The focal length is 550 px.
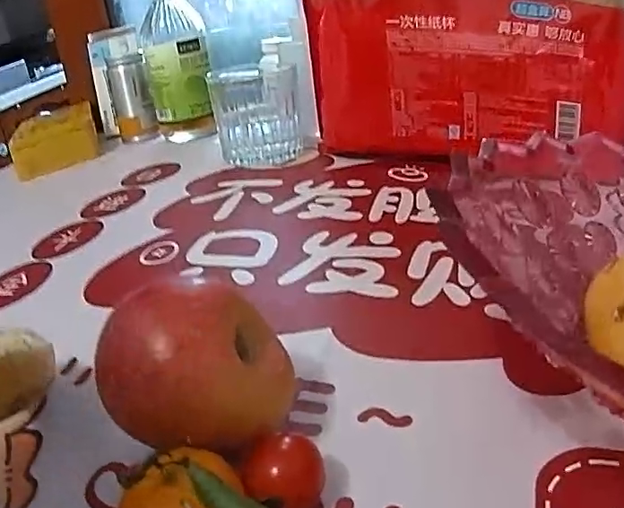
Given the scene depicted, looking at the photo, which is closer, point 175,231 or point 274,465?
point 274,465

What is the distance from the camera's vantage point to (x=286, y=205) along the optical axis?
1.328 feet

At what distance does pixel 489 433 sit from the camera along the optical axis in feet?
0.644

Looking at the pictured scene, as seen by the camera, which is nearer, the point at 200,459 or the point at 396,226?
the point at 200,459

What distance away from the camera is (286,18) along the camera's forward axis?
0.623m

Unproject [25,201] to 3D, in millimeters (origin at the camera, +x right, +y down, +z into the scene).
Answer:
(-287, -67, 508)

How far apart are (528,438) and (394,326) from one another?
8.9 centimetres

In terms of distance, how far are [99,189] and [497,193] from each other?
375mm

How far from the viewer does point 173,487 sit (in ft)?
0.462

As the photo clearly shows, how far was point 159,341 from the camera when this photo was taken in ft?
0.544

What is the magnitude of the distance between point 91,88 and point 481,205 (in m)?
0.650

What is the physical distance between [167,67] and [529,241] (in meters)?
0.454

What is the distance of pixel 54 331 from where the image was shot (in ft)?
0.925

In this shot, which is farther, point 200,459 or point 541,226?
point 541,226

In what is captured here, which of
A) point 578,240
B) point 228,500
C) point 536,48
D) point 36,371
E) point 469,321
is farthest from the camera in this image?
point 536,48

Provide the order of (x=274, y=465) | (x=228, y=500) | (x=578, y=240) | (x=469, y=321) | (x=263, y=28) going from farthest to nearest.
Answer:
1. (x=263, y=28)
2. (x=578, y=240)
3. (x=469, y=321)
4. (x=274, y=465)
5. (x=228, y=500)

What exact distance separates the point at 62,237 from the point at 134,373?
0.936 feet

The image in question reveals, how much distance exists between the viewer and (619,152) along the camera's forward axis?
30.4 centimetres

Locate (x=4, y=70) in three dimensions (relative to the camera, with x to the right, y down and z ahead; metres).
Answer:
(-0.951, -0.660, 1.529)

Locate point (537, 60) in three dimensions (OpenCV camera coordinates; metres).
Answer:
(0.187, -0.169, 0.413)

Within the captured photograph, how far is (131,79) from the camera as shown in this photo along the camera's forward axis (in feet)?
2.021

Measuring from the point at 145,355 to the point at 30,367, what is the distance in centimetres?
5.2

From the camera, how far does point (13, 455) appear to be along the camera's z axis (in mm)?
198
